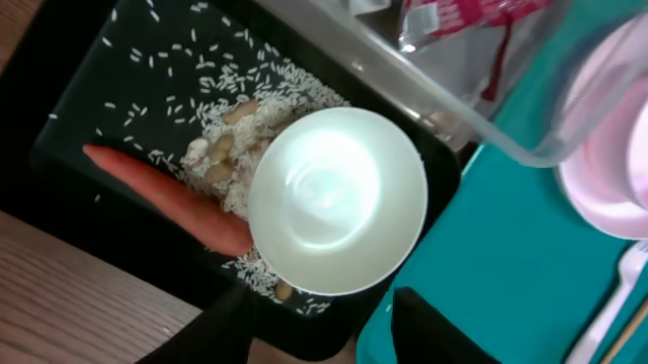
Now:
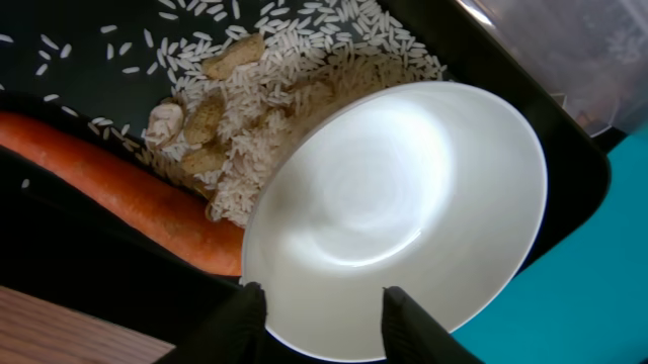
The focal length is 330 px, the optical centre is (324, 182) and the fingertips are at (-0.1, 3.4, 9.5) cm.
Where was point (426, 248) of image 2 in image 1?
[369, 231]
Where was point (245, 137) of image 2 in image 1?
[246, 155]
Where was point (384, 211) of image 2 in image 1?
[338, 206]
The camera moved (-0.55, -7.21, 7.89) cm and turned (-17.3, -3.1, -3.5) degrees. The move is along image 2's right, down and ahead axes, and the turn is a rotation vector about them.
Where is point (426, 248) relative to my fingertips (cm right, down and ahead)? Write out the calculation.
In image 1: (369, 231)
Lens distortion: small
Corrected for the turn = (369, 231) rotated by (17.3, 3.1, 3.5) degrees = (387, 134)
Disparity in y = 134 − 248 = -114 px
Pixels from centre = 134 − 182 = -48 px
Depth = (focal length × move down − pixels from centre × move ahead) / disparity = (330 × (-7.21) − (-48) × 7.89) / (-114) = (-2379.3 − (-378.72)) / (-114) = -2000.58 / (-114) = 17.5 cm
Right of the camera = (x − centre x) × depth / focal length = (426 − 324) × 17.5 / 330 = 5.4 cm
Down from the camera = (y − centre y) × depth / focal length = (248 − 182) × 17.5 / 330 = 3.5 cm
From the fingertips = (right, down, depth) − fingertips = (5.4, 3.5, 17.5) − (-0.1, 3.4, 9.5) = (5.5, 0.1, 8.0) cm
Would the fingertips close on that exact spot? no
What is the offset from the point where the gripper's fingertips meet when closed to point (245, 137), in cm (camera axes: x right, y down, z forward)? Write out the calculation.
In image 1: (246, 155)
Lens distortion: small
Corrected for the turn = (246, 155) rotated by (17.3, 3.1, 3.5) degrees = (265, 45)
Disparity in y = 45 − 137 = -92 px
Pixels from centre = 45 − 182 = -137 px
Depth = (focal length × move down − pixels from centre × move ahead) / disparity = (330 × (-7.21) − (-137) × 7.89) / (-92) = (-2379.3 − (-1080.93)) / (-92) = -1298.37 / (-92) = 14.1 cm
Right of the camera = (x − centre x) × depth / focal length = (245 − 324) × 14.1 / 330 = -3.4 cm
Down from the camera = (y − centre y) × depth / focal length = (137 − 182) × 14.1 / 330 = -1.9 cm
From the fingertips = (right, down, depth) − fingertips = (-3.4, -1.9, 14.1) − (-0.1, 3.4, 9.5) = (-3.3, -5.3, 4.6) cm
Would the fingertips close on that exact spot? no
